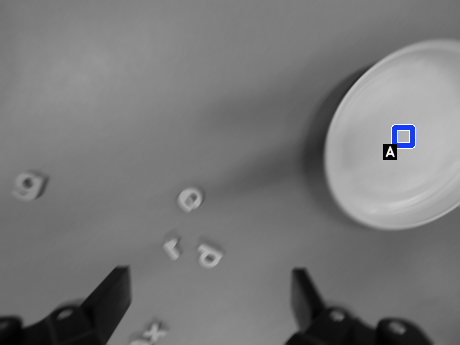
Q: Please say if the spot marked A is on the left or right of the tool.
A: right
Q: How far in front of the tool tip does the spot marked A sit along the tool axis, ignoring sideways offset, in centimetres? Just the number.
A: 15.5
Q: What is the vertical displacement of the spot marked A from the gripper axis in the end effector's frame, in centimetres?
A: 8.4 up
